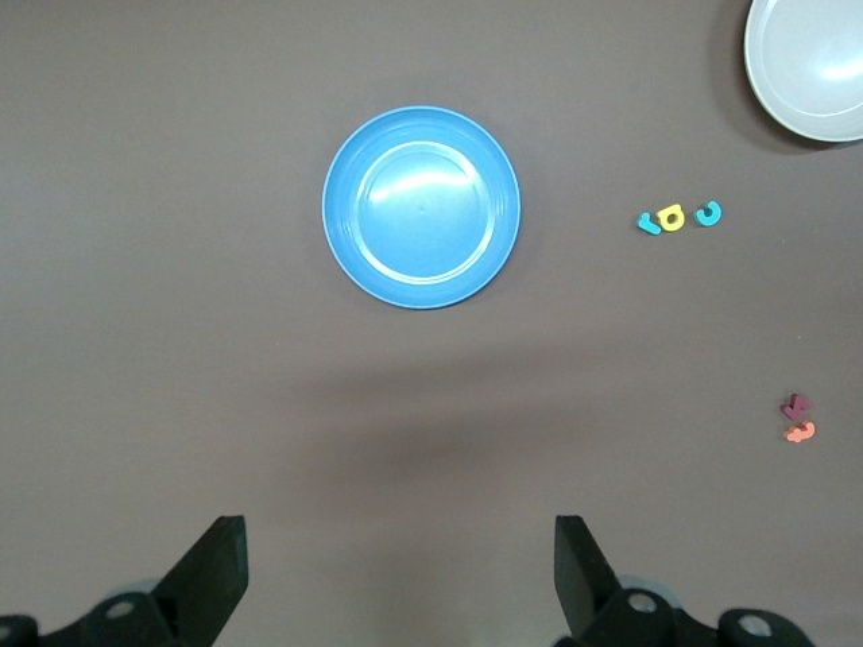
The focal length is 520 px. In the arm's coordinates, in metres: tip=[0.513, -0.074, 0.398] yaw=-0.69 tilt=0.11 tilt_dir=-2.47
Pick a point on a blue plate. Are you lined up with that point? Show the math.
Blue plate: at (420, 206)
Where the gripper would land: (434, 313)
Error right in the image ~ -0.013 m
Error up in the image ~ 0.111 m
Image right, in the arm's axes = (cos(yaw), sin(yaw)) = (cos(-0.69), sin(-0.69)) = (0.771, -0.637)
Image up, in the arm's axes = (-sin(yaw), cos(yaw)) = (0.637, 0.771)
Move = error right * image right + error up * image up = -0.013 * (0.771, -0.637) + 0.111 * (0.637, 0.771) = (0.061, 0.094) m
Goal = tip + move = (0.513, -0.074) + (0.061, 0.094) = (0.574, 0.020) m
Distance to move = sqrt(0.061**2 + 0.094**2) = 0.112 m
Lined up (within 0.02 m)? 0.112 >= 0.02, so no
